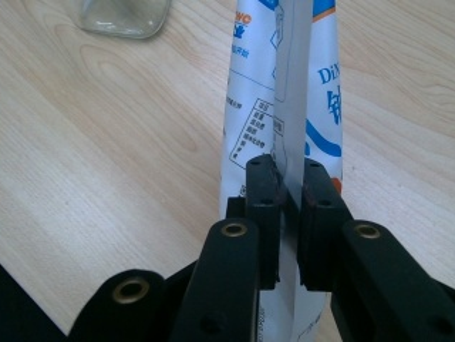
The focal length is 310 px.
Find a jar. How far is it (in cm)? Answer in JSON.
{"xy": [124, 17], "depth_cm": 24.4}
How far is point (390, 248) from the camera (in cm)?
6.5
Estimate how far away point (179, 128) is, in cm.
21.8
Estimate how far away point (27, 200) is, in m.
0.203
